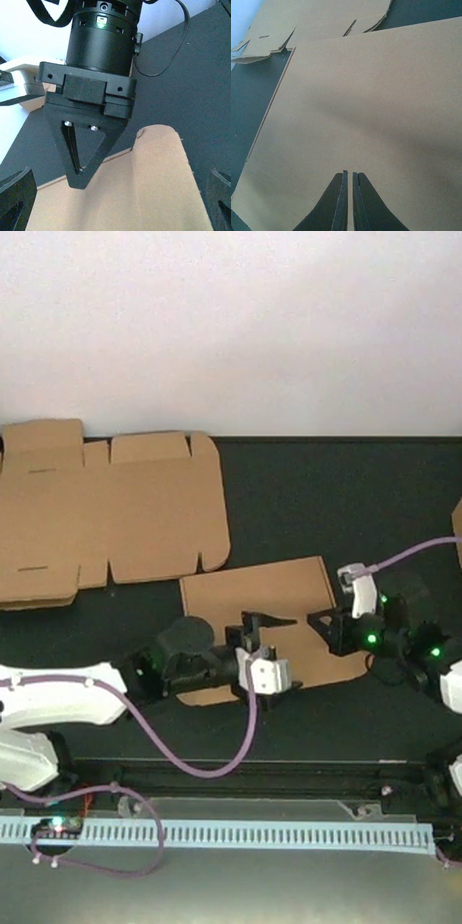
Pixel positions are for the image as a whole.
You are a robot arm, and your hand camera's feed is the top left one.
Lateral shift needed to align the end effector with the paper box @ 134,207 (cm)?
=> Roughly 1.3 cm to the right.
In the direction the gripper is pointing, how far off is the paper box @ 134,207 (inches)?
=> Something like 2.4 in.
